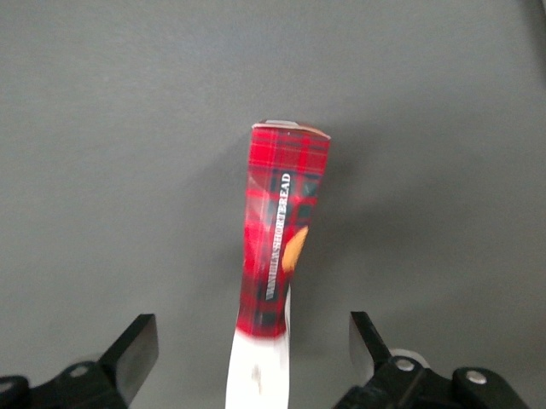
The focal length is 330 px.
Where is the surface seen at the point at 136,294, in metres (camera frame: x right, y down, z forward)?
(-0.123, 0.076, 0.292)

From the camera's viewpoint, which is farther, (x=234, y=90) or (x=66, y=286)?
(x=66, y=286)

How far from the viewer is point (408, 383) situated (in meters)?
0.094

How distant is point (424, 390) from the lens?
0.097 m

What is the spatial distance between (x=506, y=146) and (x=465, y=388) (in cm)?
24.4

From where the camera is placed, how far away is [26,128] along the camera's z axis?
252mm

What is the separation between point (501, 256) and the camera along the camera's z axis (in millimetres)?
293

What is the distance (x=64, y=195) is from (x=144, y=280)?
0.096 m

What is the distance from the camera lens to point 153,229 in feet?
0.907

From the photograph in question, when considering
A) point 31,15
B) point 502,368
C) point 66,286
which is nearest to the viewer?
point 31,15

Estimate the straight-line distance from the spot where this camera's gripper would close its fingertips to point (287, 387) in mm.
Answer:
81

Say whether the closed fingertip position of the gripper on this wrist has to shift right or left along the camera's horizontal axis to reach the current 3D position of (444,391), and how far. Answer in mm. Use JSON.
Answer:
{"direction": "right", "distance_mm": 62}

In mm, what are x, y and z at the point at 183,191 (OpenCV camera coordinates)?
(-74, -14, 269)

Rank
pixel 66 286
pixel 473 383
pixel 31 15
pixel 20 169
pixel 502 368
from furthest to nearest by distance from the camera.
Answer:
pixel 502 368, pixel 66 286, pixel 20 169, pixel 31 15, pixel 473 383

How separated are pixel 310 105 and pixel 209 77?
0.258 ft

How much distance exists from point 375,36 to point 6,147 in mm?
294

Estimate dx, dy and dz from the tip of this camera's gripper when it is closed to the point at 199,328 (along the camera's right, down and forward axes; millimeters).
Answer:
(-58, 57, 139)

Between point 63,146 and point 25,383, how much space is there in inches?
8.01

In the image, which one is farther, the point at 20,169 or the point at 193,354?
the point at 193,354

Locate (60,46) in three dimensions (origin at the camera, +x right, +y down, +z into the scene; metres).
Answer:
(-0.156, -0.118, 0.238)

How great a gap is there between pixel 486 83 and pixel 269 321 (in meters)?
0.241

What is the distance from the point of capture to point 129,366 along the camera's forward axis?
121 millimetres

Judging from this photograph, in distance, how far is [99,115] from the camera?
25.1 centimetres

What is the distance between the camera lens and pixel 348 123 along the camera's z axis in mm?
258

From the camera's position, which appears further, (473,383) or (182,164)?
(182,164)

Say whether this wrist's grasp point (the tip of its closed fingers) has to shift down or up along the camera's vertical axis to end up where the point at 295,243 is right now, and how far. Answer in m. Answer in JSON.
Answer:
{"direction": "up", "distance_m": 0.034}

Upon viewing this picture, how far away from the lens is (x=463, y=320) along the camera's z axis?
310 millimetres
